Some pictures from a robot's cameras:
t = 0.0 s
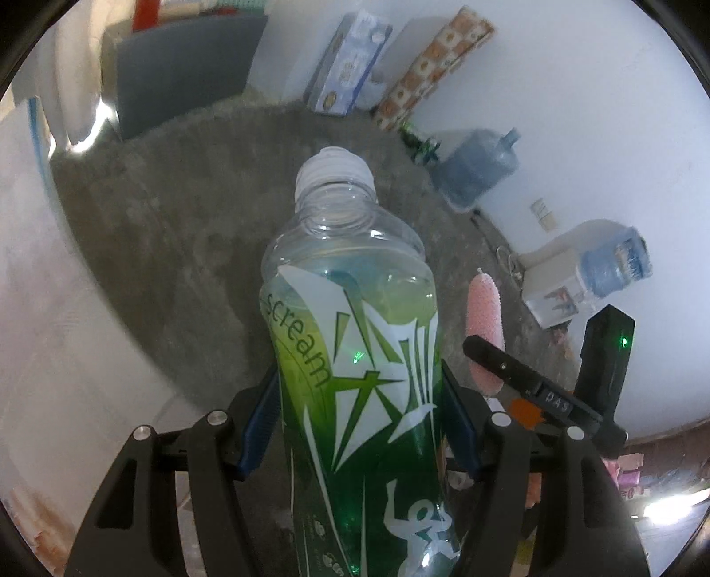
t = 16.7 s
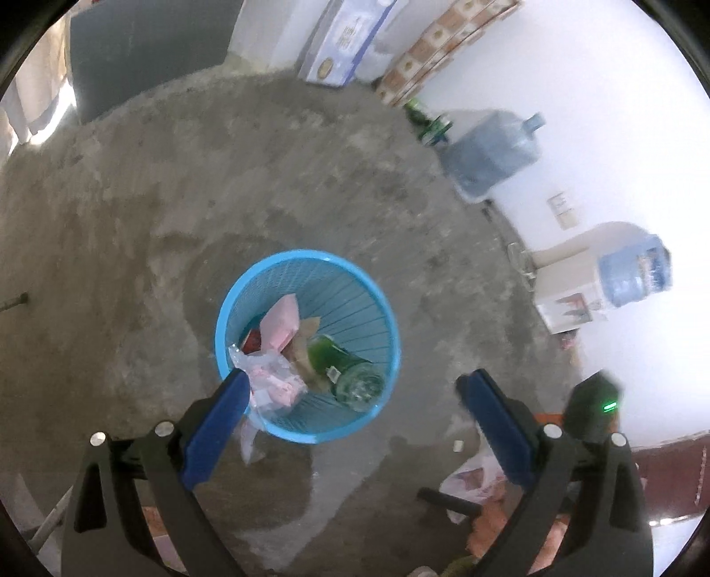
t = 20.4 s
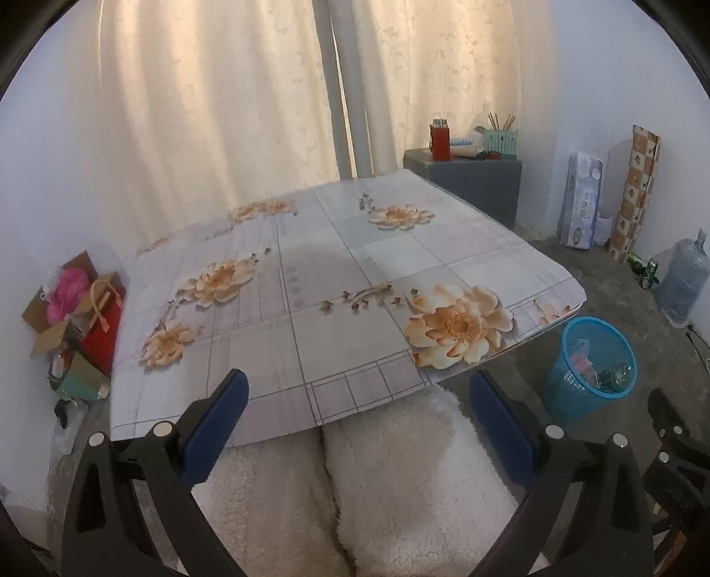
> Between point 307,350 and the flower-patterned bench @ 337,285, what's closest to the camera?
Looks like point 307,350.
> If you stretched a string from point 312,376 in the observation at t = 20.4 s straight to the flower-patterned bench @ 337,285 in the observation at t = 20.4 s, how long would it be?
They're about 12 centimetres apart.
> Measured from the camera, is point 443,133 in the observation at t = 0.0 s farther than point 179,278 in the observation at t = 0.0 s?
Yep.
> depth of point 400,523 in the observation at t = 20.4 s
Approximately 14 centimetres.
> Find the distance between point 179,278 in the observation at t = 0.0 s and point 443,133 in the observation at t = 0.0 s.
They're about 127 centimetres apart.
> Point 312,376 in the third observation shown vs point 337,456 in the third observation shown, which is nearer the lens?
Should be point 337,456 in the third observation shown.
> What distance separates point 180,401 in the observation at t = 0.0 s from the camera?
Somewhere near 46 centimetres.
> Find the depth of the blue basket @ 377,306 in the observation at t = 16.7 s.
Roughly 41 centimetres from the viewpoint.
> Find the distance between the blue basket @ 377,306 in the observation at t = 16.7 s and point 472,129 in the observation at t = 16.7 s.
Roughly 92 centimetres.
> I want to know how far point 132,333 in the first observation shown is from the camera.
Around 44 centimetres.
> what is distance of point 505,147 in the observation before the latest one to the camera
About 76 centimetres from the camera.
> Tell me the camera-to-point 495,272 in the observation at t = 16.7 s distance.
It's about 96 centimetres away.
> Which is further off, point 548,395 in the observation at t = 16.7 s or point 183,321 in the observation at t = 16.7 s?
Point 548,395 in the observation at t = 16.7 s is further.
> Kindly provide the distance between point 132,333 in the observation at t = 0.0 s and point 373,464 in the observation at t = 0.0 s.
The distance is about 61 centimetres.
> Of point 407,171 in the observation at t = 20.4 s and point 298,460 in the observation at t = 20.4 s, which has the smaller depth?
It's point 298,460 in the observation at t = 20.4 s.
